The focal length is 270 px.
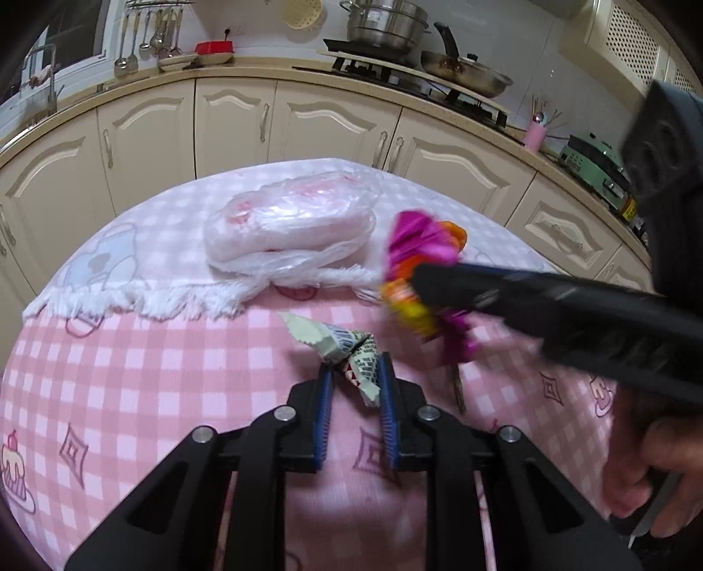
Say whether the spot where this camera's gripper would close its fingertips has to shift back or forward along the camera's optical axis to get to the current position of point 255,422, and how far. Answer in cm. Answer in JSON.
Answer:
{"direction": "back", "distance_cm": 5.7}

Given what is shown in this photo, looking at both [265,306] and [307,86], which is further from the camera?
[307,86]

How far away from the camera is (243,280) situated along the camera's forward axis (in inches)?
5.76

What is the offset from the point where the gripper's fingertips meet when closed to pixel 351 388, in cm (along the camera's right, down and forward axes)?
(-0.1, 1.3, 0.0)

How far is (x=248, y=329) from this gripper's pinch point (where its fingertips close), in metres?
0.060

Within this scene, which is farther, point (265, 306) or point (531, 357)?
point (531, 357)

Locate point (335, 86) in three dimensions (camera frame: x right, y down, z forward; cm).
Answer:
(-5.2, -59.1, 60.3)

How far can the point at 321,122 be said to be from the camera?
697mm

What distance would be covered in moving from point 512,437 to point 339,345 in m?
0.074

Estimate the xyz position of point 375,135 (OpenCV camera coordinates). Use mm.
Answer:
(61, -452, 678)

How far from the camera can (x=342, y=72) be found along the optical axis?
2.275ft

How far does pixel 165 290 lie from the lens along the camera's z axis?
13.5 cm

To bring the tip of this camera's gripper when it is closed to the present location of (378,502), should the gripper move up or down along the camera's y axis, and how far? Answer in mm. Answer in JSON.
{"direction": "down", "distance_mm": 59}

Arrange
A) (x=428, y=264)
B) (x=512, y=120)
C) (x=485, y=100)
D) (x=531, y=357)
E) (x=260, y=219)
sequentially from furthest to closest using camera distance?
(x=512, y=120), (x=485, y=100), (x=531, y=357), (x=260, y=219), (x=428, y=264)

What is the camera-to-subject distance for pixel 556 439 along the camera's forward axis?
128mm

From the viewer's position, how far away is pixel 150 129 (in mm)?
619

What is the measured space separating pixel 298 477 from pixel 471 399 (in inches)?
4.14

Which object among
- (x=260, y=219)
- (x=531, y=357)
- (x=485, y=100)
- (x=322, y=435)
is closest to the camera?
(x=322, y=435)

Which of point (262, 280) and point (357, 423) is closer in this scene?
point (357, 423)

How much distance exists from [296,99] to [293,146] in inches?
6.47

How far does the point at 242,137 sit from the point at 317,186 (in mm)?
901

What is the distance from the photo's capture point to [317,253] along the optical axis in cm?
14.8

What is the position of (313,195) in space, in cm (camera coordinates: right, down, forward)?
(-2.4, -5.8, 15.1)

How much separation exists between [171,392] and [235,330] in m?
0.049

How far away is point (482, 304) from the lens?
9.0cm

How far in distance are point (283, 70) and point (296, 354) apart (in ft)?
2.872

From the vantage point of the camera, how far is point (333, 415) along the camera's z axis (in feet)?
0.393
